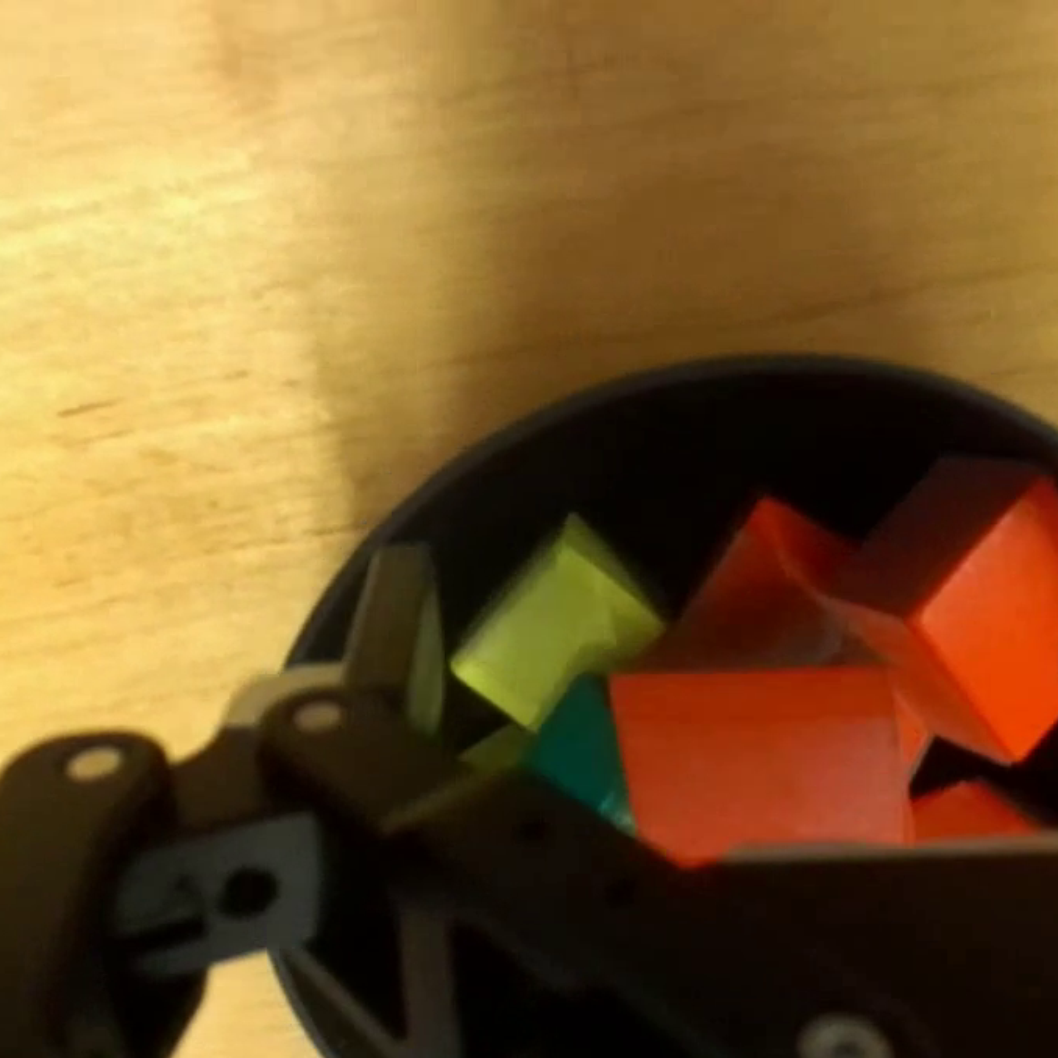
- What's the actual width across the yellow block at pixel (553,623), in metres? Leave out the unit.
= 0.023
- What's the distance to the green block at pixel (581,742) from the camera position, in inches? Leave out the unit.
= 8.1
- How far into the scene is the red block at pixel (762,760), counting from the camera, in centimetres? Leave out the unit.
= 18.6
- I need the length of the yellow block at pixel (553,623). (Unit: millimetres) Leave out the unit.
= 36
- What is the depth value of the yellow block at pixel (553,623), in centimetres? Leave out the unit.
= 21.5
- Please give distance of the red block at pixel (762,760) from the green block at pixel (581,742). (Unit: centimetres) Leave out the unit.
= 3.5
